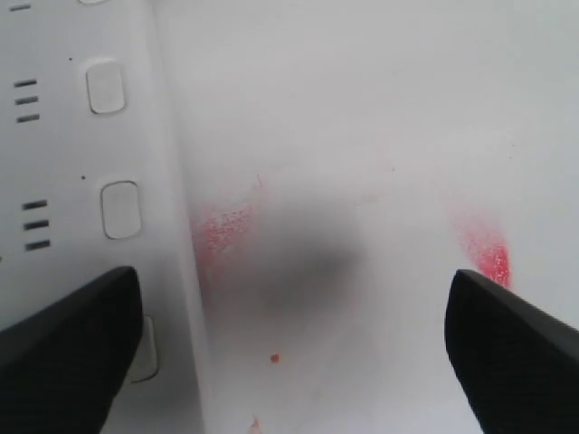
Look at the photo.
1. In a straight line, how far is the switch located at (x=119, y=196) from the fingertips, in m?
0.068 m
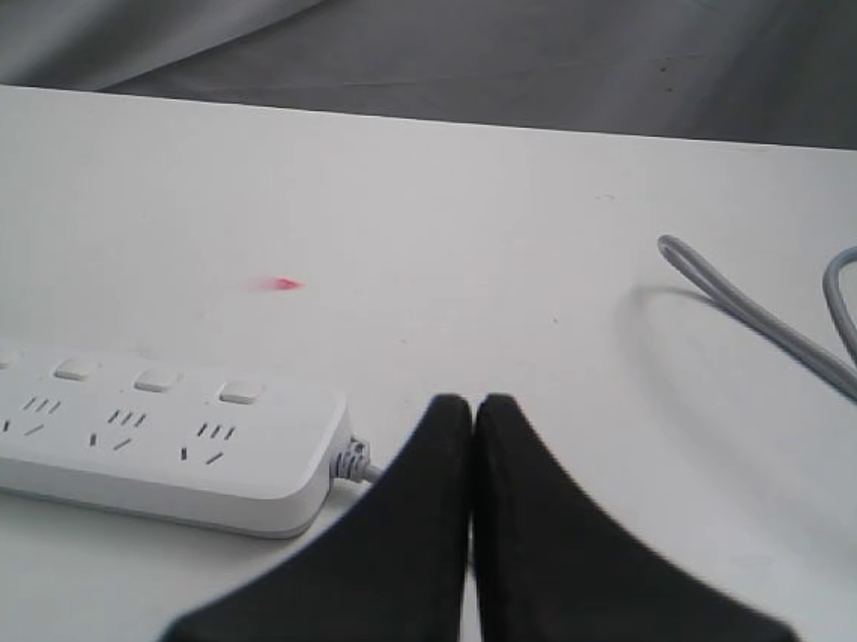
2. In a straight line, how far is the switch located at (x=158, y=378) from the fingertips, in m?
0.275 m
